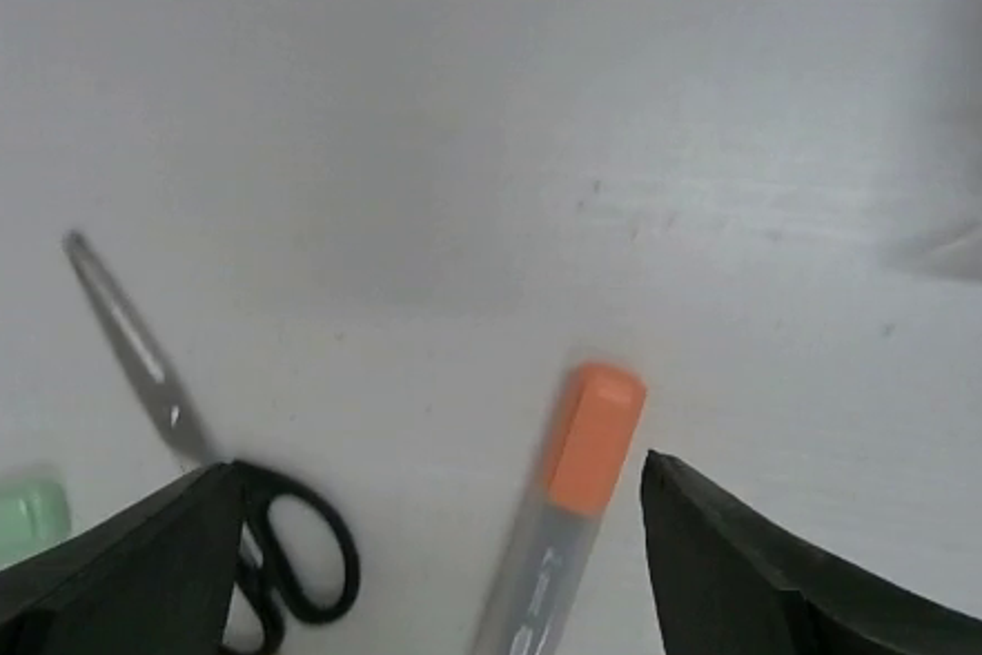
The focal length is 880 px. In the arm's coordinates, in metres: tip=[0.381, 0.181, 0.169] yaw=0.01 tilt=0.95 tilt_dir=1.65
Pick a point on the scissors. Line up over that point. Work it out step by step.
Scissors: at (268, 580)
Spot straight below the gripper: (499, 453)
Error right in the picture: about -0.077 m
Error up in the picture: about -0.040 m
Picture right, in the arm's axes = (cos(yaw), sin(yaw)) = (cos(0.01), sin(0.01)) = (1.000, 0.010)
Picture up, in the arm's axes = (-sin(yaw), cos(yaw)) = (-0.010, 1.000)
Move = error right * picture right + error up * picture up = -0.077 * (1.000, 0.010) + (-0.040) * (-0.010, 1.000) = (-0.077, -0.041) m
Target = tip + move = (0.381, 0.181) + (-0.077, -0.041) = (0.304, 0.140) m
Distance to move = sqrt((-0.077)^2 + (-0.041)^2) = 0.087 m
Already lined up (within 0.02 m)? 0.087 >= 0.02, so no
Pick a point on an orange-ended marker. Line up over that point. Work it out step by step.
Orange-ended marker: at (597, 413)
Spot straight below the gripper: (499, 453)
Error right in the picture: about 0.031 m
Error up in the picture: about 0.013 m
Picture right, in the arm's axes = (cos(yaw), sin(yaw)) = (cos(0.01), sin(0.01)) = (1.000, 0.010)
Picture up, in the arm's axes = (-sin(yaw), cos(yaw)) = (-0.010, 1.000)
Move = error right * picture right + error up * picture up = 0.031 * (1.000, 0.010) + 0.013 * (-0.010, 1.000) = (0.031, 0.013) m
Target = tip + move = (0.381, 0.181) + (0.031, 0.013) = (0.412, 0.194) m
Distance to move = sqrt(0.031^2 + 0.013^2) = 0.034 m
Already lined up (within 0.02 m)? 0.034 >= 0.02, so no
